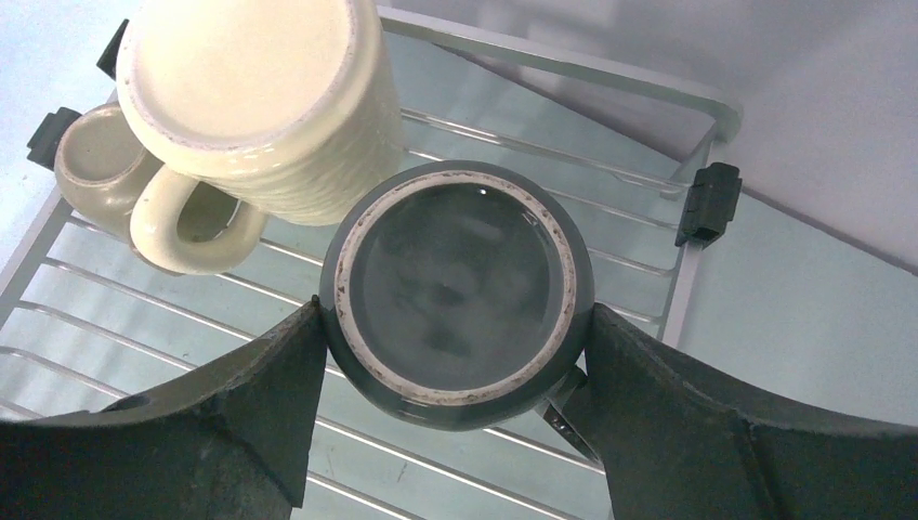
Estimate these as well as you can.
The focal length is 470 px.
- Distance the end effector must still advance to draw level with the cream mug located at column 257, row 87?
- 0.071 m
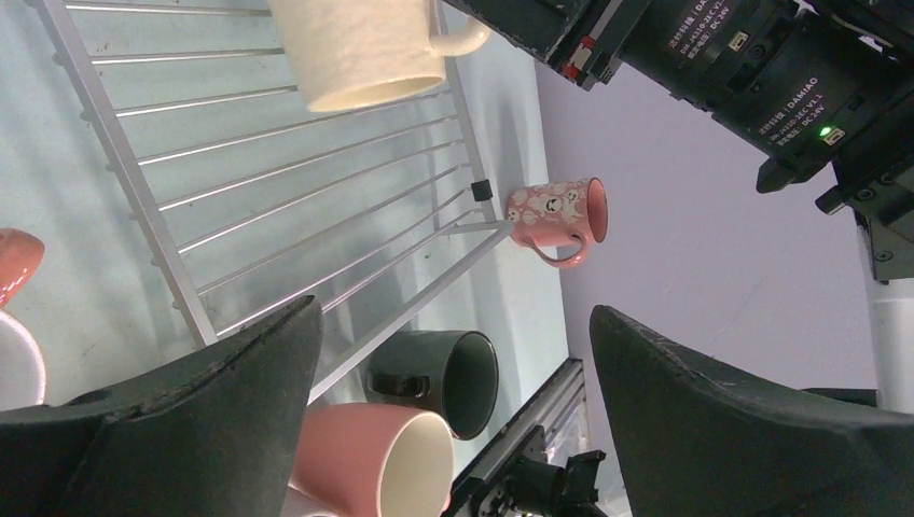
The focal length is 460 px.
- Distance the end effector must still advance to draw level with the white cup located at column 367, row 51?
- 0.161 m
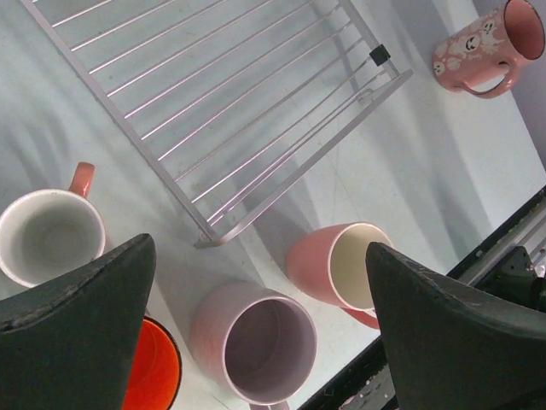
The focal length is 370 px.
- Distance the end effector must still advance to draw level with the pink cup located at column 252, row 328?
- 0.066 m
